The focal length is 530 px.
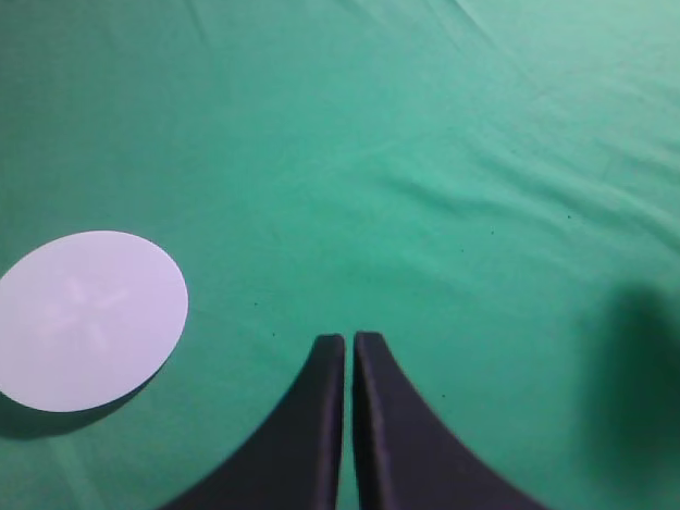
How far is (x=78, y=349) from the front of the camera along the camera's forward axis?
0.320m

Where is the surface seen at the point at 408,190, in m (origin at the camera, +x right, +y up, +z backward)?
(0.048, 0.045, -0.376)

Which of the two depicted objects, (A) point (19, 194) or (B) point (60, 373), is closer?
(B) point (60, 373)

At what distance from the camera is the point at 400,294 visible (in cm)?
33.5

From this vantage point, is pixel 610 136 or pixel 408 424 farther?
pixel 610 136

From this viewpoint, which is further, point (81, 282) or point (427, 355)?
point (81, 282)

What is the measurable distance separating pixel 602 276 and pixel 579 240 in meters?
0.027

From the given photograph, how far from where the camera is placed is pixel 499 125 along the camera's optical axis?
0.401 metres

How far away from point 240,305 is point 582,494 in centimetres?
21.3

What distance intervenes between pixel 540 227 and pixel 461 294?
0.074 m

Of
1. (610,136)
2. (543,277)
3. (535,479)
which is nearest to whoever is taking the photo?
(535,479)

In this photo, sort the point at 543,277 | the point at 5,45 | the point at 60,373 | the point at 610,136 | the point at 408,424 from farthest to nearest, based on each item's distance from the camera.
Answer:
the point at 5,45, the point at 610,136, the point at 543,277, the point at 60,373, the point at 408,424

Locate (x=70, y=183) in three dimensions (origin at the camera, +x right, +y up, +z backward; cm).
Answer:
(-19.7, 5.3, -39.3)

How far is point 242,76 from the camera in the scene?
1.455ft

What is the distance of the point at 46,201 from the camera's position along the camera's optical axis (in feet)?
1.265

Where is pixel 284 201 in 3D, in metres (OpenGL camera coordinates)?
(-0.039, 0.038, -0.376)

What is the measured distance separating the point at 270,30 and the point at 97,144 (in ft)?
0.588

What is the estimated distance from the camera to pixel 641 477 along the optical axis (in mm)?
278

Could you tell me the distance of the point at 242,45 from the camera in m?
0.464

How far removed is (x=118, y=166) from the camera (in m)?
0.400

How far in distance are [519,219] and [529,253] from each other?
2.7 centimetres

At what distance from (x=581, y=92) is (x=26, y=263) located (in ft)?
1.358

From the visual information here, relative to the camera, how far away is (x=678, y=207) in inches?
14.05
